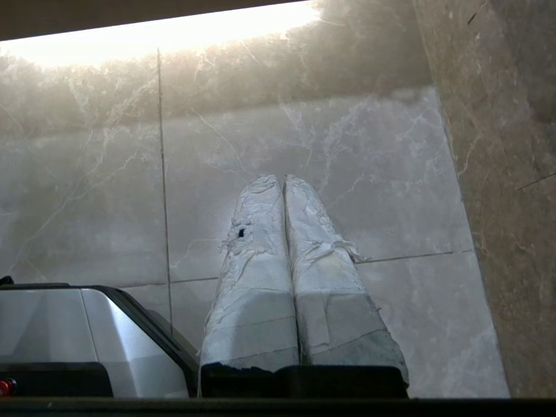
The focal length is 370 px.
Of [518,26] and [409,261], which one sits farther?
[409,261]

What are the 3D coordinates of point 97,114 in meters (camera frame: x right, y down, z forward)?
(-0.375, -0.194, 0.746)

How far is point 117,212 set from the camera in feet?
2.303

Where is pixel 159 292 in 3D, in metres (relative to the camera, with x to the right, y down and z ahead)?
(-0.220, 0.155, 0.678)

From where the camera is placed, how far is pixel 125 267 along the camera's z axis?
0.679 metres

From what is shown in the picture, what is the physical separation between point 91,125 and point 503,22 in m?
0.741

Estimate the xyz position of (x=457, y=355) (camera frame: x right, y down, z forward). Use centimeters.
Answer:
(30.8, 25.5, 66.7)

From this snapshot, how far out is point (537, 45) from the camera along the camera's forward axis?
51.7 cm

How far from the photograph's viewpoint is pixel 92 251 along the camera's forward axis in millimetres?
684

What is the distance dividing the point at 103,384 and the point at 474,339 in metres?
0.601

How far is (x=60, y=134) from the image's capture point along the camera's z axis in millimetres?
733

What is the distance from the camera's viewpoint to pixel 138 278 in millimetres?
677

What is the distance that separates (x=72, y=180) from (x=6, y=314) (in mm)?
344

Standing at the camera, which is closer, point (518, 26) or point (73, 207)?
point (518, 26)

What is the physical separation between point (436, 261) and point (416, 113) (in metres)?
0.297

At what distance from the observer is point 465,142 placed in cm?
70.2

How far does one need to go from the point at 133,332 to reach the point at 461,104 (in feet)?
2.178

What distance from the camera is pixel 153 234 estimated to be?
27.31 inches

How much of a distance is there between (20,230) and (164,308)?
327 mm

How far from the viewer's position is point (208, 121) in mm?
747
